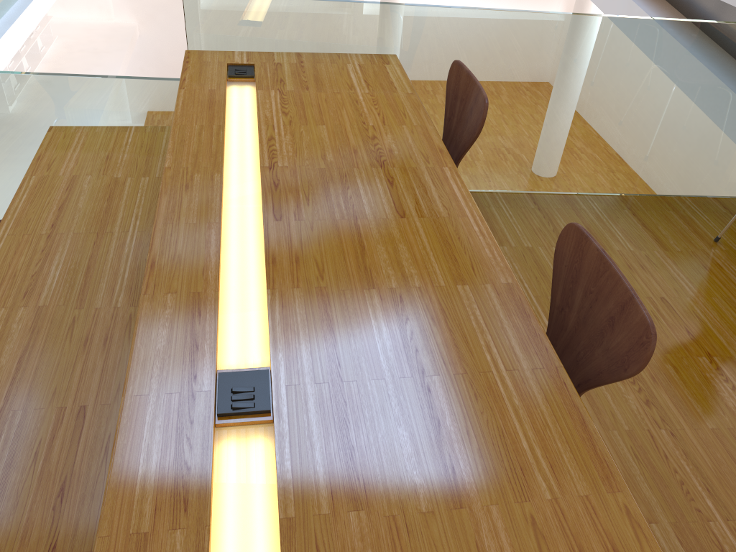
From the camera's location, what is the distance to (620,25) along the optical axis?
7.90 ft

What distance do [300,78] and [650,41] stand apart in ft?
4.53

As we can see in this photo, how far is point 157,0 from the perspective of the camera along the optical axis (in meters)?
11.9

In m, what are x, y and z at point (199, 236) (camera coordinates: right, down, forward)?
(-0.36, -0.09, 1.38)

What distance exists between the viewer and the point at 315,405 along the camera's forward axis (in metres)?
1.04

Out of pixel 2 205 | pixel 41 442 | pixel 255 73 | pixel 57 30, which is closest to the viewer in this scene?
pixel 41 442

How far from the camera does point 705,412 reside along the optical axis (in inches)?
74.7

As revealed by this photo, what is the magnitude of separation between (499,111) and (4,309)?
6.25ft

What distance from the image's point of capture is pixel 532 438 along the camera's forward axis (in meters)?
1.02

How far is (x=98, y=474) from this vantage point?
1257 millimetres

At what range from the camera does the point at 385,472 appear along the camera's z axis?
0.95 metres

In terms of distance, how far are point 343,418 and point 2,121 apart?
2.14 m

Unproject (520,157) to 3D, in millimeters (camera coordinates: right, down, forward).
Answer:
(650, -506, 2726)

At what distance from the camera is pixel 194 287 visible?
1.24 m

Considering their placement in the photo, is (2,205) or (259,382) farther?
(2,205)

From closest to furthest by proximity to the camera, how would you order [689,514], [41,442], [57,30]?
[41,442], [689,514], [57,30]

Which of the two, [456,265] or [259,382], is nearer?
[259,382]

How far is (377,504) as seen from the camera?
0.90m

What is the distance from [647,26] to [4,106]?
2.45 metres

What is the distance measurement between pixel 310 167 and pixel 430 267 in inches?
19.1

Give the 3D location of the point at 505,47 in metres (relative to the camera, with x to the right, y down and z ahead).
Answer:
(0.52, -0.87, 2.42)

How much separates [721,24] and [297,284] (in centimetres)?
213

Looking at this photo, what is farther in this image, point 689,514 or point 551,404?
point 689,514
